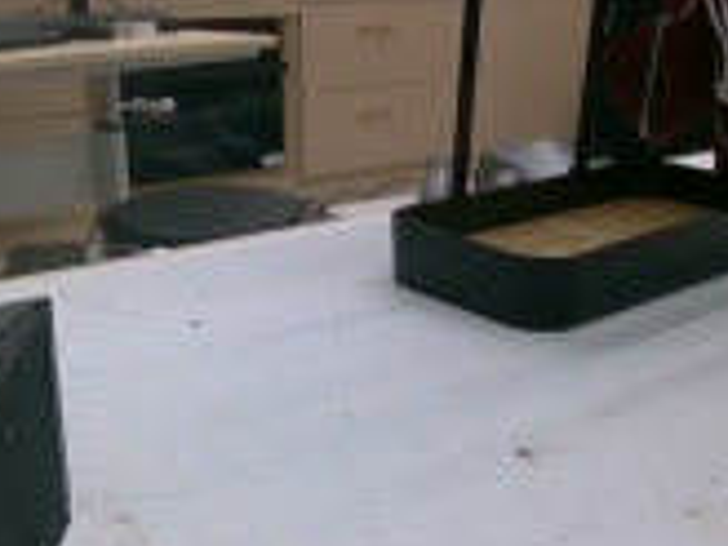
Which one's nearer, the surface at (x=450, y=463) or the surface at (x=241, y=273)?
Going with the surface at (x=450, y=463).
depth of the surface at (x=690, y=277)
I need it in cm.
The surface at (x=690, y=277) sits about 43.9 centimetres away.
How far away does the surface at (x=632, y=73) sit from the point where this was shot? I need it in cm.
Somewhere near 52.8 centimetres.
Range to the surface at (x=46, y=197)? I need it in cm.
Maybe 179.4 centimetres.
